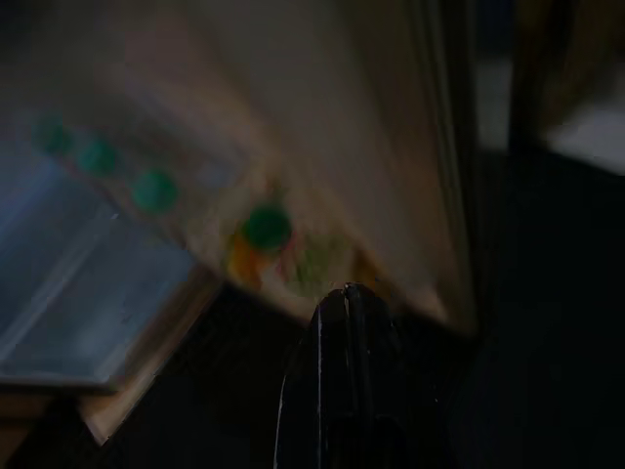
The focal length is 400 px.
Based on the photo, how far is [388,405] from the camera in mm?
69

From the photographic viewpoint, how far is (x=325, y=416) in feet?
0.227

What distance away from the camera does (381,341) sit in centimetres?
8.2

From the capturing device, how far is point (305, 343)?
0.281 ft

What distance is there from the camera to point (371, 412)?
68 millimetres

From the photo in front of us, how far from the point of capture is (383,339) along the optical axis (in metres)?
0.082

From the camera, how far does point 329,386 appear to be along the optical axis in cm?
7.4
